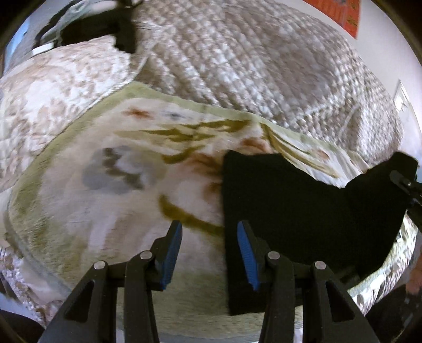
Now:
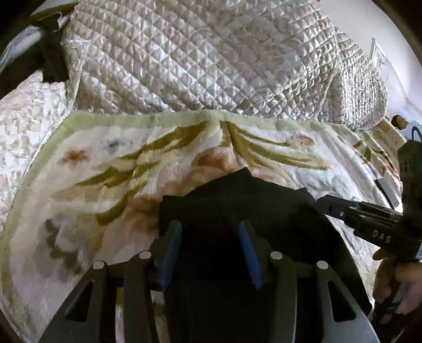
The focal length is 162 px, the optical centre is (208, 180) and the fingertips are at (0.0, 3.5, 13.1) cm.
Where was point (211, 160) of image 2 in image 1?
[255, 144]
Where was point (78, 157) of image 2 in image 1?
[142, 114]
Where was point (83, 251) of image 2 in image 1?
[146, 175]
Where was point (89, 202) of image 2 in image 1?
[155, 145]
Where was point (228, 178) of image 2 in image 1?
[269, 155]
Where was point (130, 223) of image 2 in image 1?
[191, 167]
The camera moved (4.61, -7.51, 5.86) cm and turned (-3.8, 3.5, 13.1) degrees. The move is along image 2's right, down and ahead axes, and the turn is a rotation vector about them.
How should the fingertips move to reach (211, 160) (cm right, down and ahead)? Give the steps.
Same point in image 1: (255, 144)
Lens distortion: too large to triangulate
Estimated depth ~ 23.7 cm
Right of the camera = (x - centre x) * depth / focal length = (211 - 208) * 23.7 / 162 = 0.4 cm
Down from the camera = (y - centre y) * depth / focal length = (160 - 180) * 23.7 / 162 = -2.9 cm
Offset = (right, down, depth) - fingertips = (0.4, -2.9, 23.7) - (0.0, 3.5, 13.1) = (0.4, -6.4, 10.6) cm
Between the fingers? no
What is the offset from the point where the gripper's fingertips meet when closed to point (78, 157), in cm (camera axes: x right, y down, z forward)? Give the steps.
Same point in image 1: (142, 114)
Lens distortion: noticeable, but triangulation still works here
Corrected for the turn = (142, 114) rotated by (3.8, -3.5, -13.1) degrees = (113, 118)
Shift in y = 118 - 157 = -39 px
Pixels from centre = 118 - 180 = -62 px
Depth = (focal length * move down - pixels from centre * move ahead) / shift = (162 * (-7.51) - (-62) * 5.86) / (-39) = (-1216.62 - (-363.32)) / (-39) = -853.3 / (-39) = 21.9 cm
Right of the camera ~ -23.3 cm
Down from the camera ~ -4.3 cm
Offset = (right, down, depth) - fingertips = (-23.3, -4.3, 21.9) - (0.0, 3.5, 13.1) = (-23.3, -7.8, 8.8) cm
Between the fingers? no
